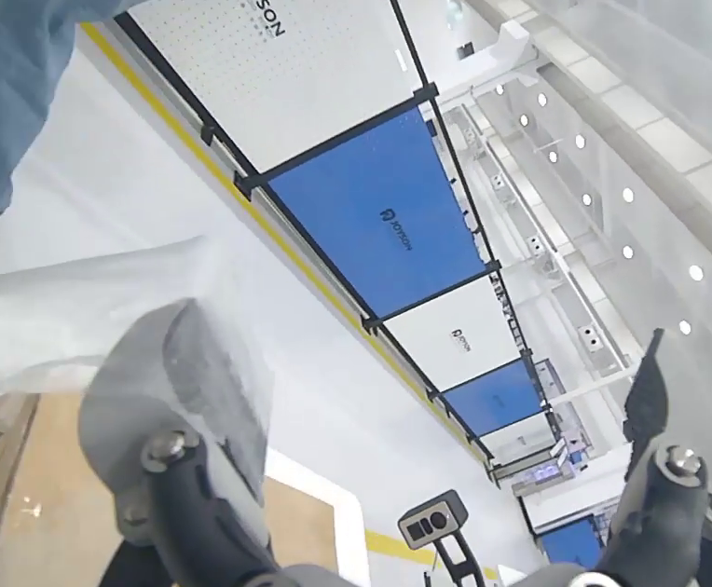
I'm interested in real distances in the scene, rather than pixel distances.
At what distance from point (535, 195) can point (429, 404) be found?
465.8cm

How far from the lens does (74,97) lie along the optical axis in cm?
165.2

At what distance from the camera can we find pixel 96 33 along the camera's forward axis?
1.919m

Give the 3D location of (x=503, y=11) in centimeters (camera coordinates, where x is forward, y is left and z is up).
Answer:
(679.7, -229.2, 446.7)

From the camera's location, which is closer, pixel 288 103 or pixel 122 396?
pixel 122 396

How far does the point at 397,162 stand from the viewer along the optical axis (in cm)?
254.2

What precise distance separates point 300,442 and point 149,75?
1769mm

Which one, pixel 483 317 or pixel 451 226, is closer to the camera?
pixel 451 226

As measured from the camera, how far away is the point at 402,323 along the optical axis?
139.36 inches

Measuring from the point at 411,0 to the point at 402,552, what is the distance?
802.5 centimetres

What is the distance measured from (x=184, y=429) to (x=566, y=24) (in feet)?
25.510

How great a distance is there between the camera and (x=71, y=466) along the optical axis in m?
0.250

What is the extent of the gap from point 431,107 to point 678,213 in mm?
4664

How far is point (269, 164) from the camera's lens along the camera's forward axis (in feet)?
8.144

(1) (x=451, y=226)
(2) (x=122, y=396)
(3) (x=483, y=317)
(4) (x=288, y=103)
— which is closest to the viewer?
(2) (x=122, y=396)

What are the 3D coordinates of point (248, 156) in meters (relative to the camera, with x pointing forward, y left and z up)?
(2.439, 0.550, 0.708)

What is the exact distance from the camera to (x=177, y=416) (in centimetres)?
9.0

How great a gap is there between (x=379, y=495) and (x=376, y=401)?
0.706m

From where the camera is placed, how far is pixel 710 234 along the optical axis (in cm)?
482.5

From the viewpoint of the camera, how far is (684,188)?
16.534 feet

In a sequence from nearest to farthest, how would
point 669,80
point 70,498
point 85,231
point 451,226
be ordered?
point 70,498, point 85,231, point 451,226, point 669,80

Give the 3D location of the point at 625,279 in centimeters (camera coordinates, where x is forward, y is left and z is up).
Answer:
(643.7, -422.1, 24.3)
